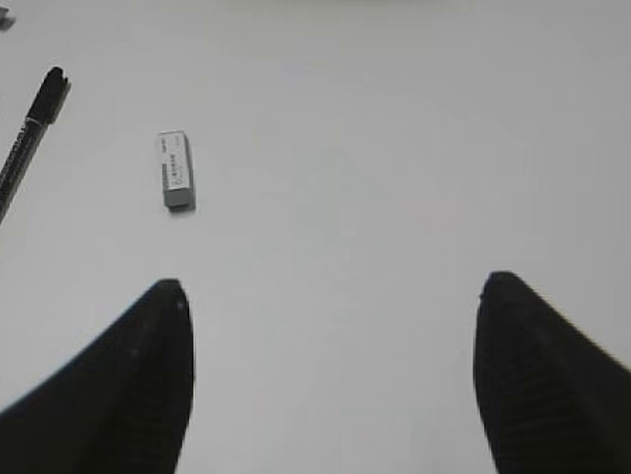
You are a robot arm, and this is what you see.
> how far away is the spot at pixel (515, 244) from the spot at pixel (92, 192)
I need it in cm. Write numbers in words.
Twenty-five centimetres
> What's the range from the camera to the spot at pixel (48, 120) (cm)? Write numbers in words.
Forty-five centimetres
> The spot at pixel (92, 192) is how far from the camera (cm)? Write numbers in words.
Forty-two centimetres
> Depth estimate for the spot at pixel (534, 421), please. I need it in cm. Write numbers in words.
Nine centimetres
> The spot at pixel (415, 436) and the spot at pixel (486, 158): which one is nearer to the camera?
The spot at pixel (415, 436)
